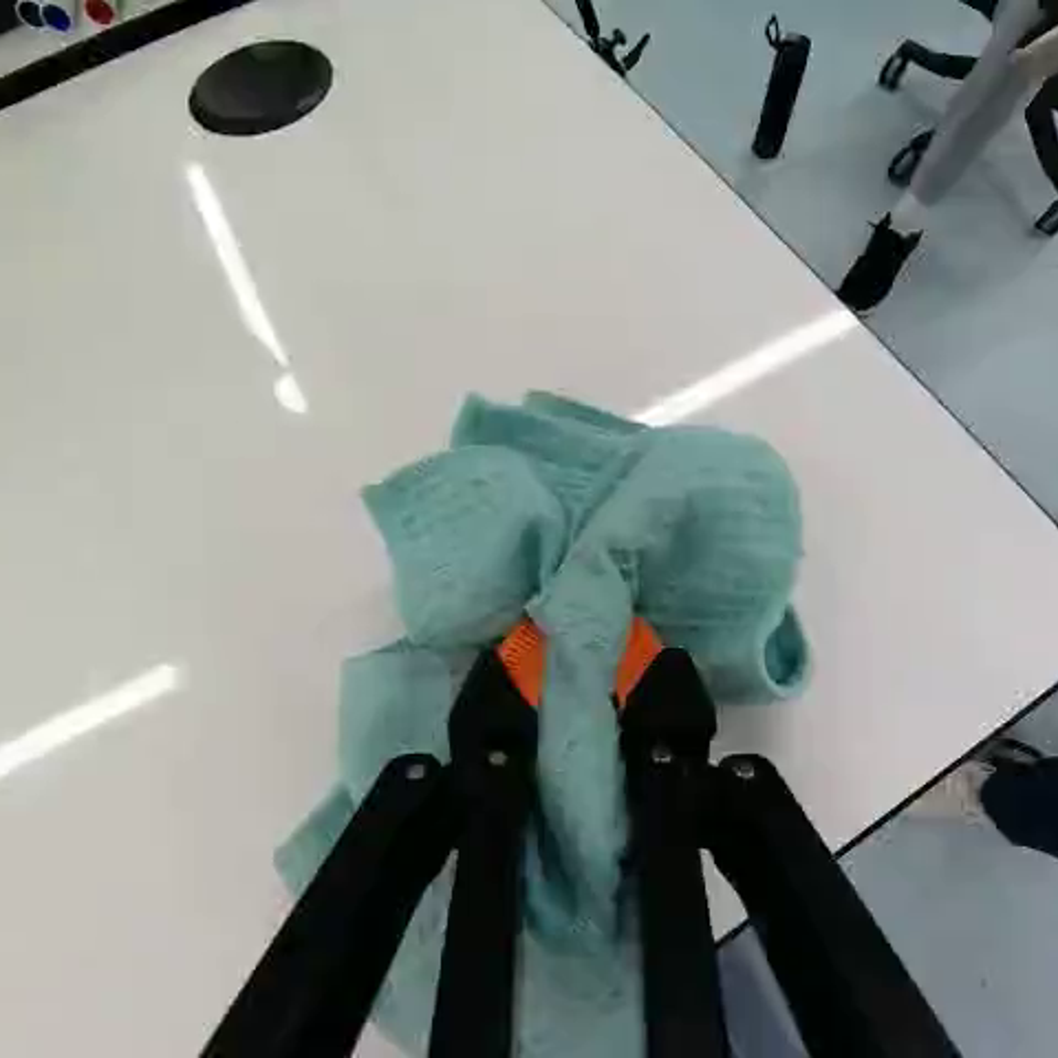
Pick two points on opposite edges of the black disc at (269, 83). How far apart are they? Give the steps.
Real size ≈ 8.9 cm
Edge pixels: (196, 120), (324, 56)
Apparent size = √((324 - 196)² + (120 - 56)²) = 143 px
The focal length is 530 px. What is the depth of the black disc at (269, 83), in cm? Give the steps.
Distance = focal length · real size / apparent size = 530 · 8.9 / 143 = 33.0 cm
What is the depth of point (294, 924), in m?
0.09
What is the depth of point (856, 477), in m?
0.23
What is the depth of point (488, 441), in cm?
16.9
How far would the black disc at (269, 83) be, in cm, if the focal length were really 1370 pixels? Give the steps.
Distance = focal length · real size / apparent size = 1370 · 8.9 / 143 = 85.3 cm
